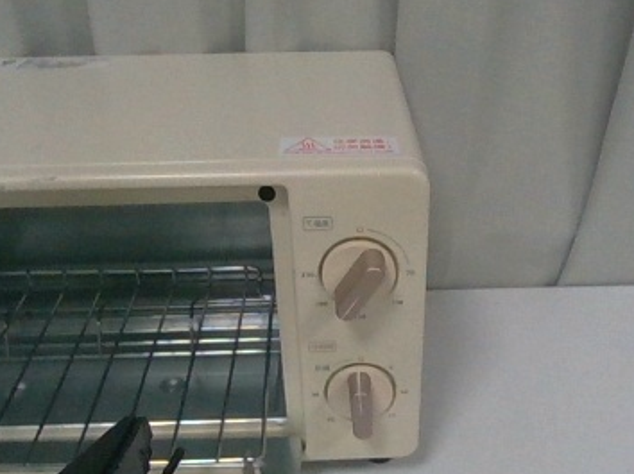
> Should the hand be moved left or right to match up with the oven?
left
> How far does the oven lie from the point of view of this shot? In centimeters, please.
approximately 31 cm
